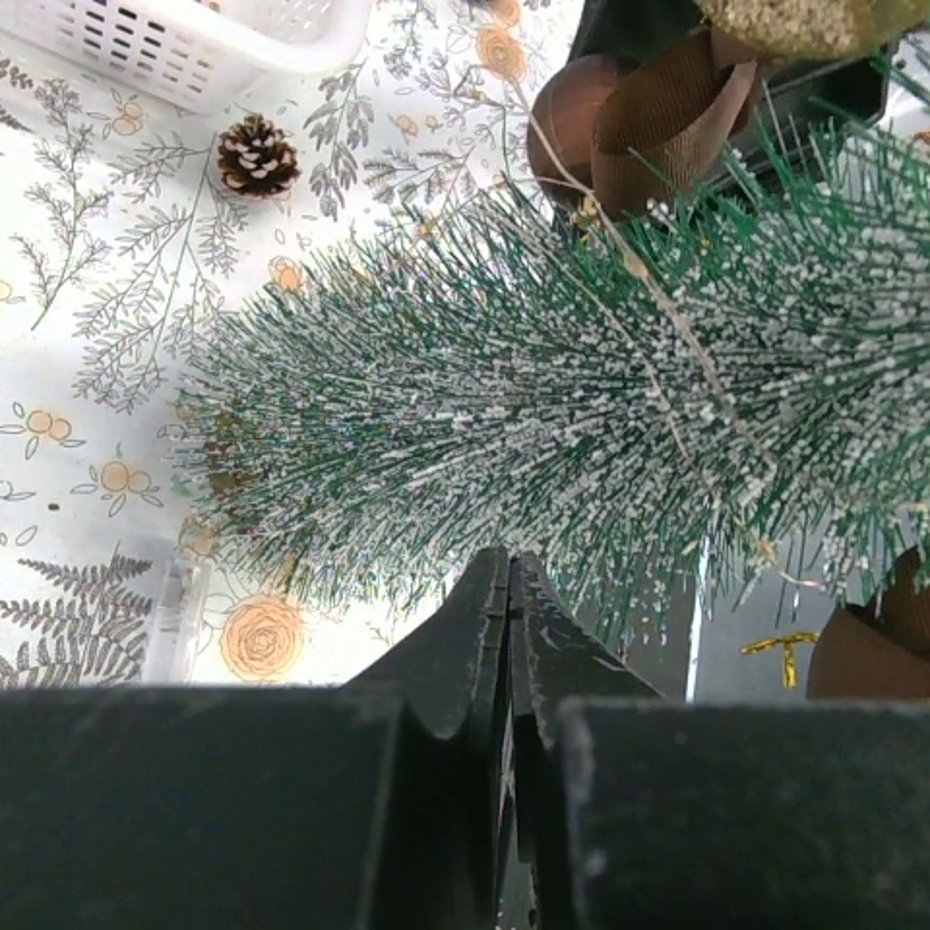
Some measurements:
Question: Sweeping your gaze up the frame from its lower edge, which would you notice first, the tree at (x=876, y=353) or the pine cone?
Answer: The tree

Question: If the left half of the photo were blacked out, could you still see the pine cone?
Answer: No

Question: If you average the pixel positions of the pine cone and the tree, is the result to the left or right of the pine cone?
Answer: Right

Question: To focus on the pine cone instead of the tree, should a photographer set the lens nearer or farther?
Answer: Farther

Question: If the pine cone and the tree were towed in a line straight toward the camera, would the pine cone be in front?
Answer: No

